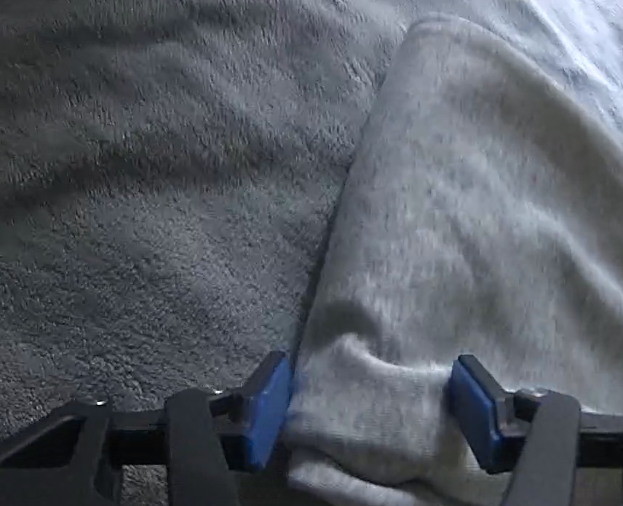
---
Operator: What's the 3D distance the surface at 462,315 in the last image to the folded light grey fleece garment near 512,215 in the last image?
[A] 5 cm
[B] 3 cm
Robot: A
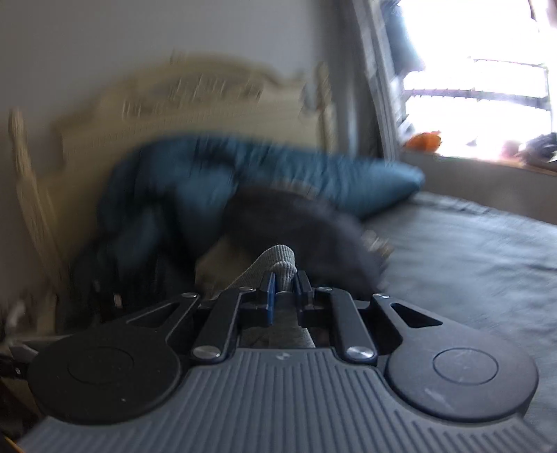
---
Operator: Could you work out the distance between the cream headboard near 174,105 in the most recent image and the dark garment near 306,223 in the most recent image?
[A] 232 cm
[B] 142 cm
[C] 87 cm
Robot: C
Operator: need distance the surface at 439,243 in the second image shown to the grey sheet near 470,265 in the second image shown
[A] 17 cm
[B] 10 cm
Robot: A
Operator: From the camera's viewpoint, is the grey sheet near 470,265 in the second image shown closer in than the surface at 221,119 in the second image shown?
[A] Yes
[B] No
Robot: A
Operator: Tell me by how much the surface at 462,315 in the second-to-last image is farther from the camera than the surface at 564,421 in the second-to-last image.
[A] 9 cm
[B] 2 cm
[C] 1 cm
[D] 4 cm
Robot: A
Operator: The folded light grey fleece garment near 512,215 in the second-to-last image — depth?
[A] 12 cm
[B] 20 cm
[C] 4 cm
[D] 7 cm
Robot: B
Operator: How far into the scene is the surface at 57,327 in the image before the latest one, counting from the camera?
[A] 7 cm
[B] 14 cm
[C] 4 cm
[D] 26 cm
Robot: B
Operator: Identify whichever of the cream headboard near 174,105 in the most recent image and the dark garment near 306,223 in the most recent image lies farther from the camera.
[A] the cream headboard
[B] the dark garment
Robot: A
